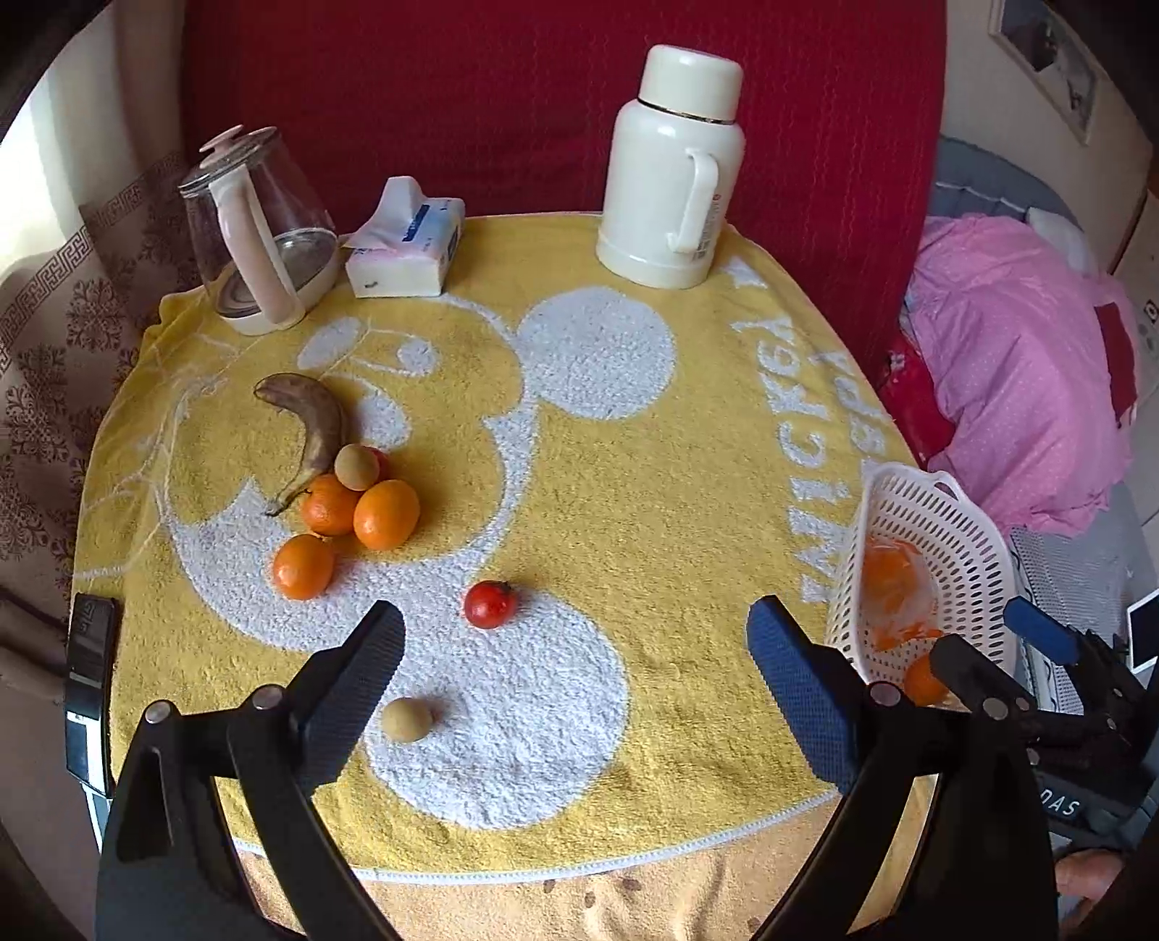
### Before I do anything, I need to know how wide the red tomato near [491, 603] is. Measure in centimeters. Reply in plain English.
The red tomato near [491, 603] measures 3.1 centimeters across.

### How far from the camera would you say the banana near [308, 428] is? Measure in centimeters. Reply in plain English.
In camera coordinates, the banana near [308, 428] has a depth of 27.7 centimeters.

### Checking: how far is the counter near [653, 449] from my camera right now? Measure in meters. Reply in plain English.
From where the picture was taken, the counter near [653, 449] is about 0.314 meters away.

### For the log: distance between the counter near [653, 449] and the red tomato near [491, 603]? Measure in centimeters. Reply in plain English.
A straight line from the counter near [653, 449] to the red tomato near [491, 603] would be 15.7 centimeters long.

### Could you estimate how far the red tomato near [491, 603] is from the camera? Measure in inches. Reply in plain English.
In camera coordinates, the red tomato near [491, 603] has a depth of 9.0 inches.

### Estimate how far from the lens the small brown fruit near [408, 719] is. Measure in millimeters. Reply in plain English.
The depth of the small brown fruit near [408, 719] is 196 millimeters.

